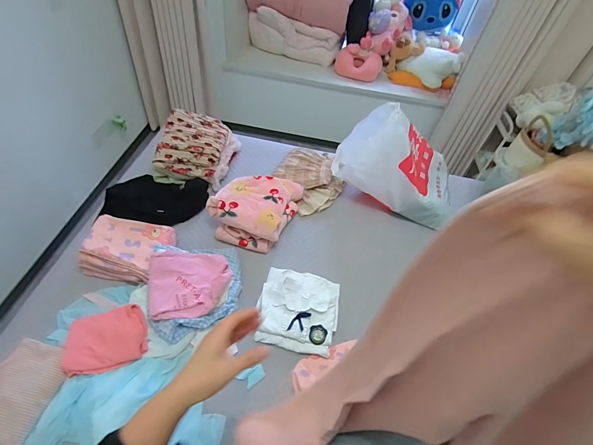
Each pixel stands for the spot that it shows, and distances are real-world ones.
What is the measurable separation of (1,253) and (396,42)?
233.0 cm

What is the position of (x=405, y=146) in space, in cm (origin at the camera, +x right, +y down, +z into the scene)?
(37.0, -25.7, 115.5)

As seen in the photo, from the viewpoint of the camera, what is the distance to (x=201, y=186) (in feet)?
4.150

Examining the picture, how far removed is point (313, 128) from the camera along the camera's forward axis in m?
2.467

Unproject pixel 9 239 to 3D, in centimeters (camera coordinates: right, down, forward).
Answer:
(-114.2, 7.1, 127.0)

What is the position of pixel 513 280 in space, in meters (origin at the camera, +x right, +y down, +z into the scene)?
(0.169, 0.046, 0.259)

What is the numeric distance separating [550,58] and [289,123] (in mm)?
1536

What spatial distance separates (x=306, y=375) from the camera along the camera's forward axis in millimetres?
886

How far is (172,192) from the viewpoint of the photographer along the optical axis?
4.072ft

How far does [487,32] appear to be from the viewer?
1756 mm

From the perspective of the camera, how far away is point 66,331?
0.865m

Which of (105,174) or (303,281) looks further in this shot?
(105,174)

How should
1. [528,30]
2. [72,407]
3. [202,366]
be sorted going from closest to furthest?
[202,366] → [72,407] → [528,30]

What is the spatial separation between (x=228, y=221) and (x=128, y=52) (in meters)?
1.465

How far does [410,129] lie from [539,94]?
1.019 m

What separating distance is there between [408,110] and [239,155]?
128.8 centimetres

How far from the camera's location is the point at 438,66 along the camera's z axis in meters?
2.103

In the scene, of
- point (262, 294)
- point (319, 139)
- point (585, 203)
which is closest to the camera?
point (585, 203)

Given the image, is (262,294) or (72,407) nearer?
(72,407)

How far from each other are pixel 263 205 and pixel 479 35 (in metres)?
1.559

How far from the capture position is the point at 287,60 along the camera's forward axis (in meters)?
2.246

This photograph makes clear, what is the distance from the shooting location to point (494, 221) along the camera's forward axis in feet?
0.810

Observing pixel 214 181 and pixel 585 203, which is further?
pixel 214 181
